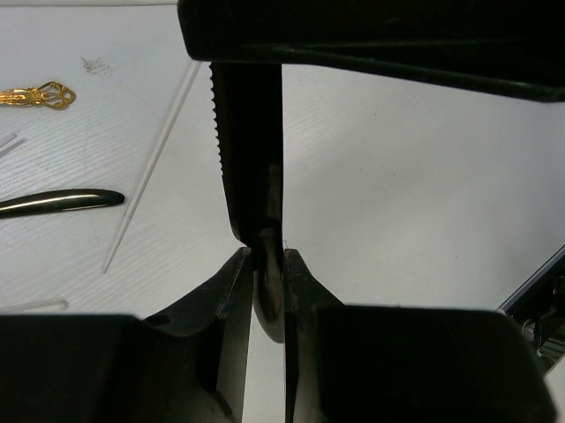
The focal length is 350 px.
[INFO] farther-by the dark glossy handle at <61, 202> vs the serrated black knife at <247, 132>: 174 mm
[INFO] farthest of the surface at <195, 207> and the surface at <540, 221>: The surface at <540, 221>
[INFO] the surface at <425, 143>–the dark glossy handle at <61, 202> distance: 371 mm
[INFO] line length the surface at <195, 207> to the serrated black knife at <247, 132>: 223 mm
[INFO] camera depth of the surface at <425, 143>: 397 mm
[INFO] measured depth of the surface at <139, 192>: 291 mm
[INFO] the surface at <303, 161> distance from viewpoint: 344 mm
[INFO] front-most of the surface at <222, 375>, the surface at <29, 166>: The surface at <222, 375>
